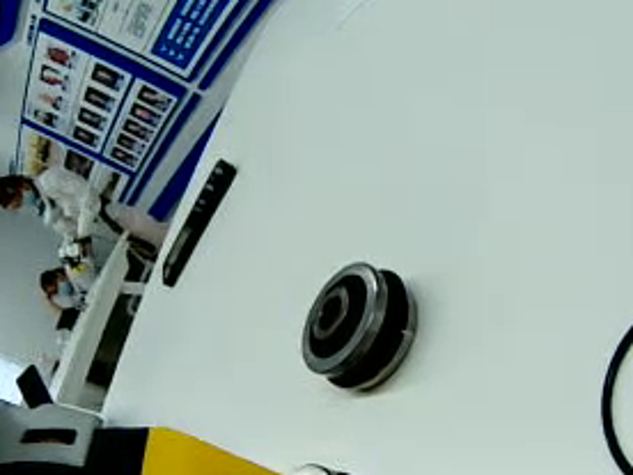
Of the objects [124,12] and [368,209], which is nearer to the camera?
[368,209]

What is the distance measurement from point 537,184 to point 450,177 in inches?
1.82

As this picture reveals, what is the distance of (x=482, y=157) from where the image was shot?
0.17m

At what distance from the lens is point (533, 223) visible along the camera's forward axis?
13.5cm

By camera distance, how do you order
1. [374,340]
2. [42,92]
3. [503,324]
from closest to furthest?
[503,324]
[374,340]
[42,92]

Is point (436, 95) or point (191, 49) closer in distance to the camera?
point (436, 95)

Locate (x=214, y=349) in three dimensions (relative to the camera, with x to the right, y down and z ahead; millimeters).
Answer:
(-68, 74, 313)

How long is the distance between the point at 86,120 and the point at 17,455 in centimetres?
341.1

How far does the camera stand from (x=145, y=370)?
0.47 meters

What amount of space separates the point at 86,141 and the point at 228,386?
11.438 feet

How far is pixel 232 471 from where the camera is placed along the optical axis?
0.13 m

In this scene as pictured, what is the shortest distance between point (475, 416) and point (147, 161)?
3.52 metres

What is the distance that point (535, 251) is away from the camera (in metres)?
0.13

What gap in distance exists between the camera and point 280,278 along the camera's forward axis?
277 mm

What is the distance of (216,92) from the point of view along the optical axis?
2813 mm

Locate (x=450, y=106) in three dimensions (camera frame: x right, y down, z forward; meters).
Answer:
(0.061, -0.060, 0.210)

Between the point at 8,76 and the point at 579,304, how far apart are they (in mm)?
3635

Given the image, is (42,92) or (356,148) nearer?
(356,148)

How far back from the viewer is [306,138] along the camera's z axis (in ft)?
1.21

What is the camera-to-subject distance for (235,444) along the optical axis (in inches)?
8.77

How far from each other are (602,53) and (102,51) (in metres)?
3.01

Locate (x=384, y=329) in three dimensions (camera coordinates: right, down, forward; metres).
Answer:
(0.021, 0.028, 0.150)

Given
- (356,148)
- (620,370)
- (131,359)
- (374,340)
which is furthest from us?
(131,359)
